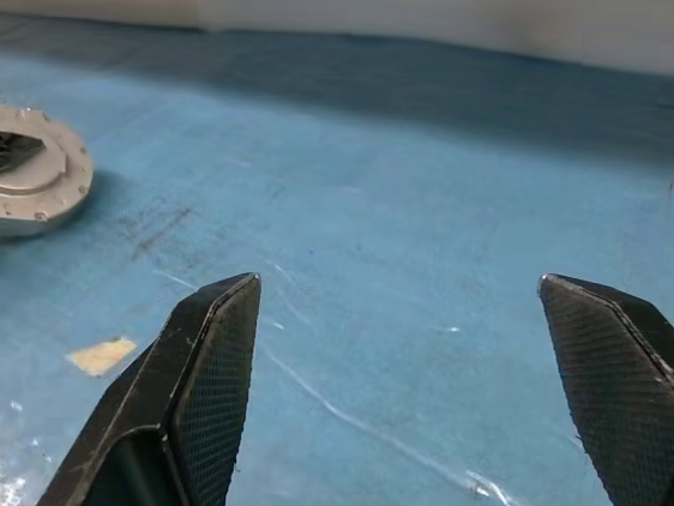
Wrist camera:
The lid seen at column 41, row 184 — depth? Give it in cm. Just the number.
30.5

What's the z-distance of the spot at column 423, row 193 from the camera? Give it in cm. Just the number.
32.3

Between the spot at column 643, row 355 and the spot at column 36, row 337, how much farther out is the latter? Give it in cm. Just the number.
19.3

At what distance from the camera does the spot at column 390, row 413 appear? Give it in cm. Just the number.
20.7

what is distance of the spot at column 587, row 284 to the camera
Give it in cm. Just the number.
8.9

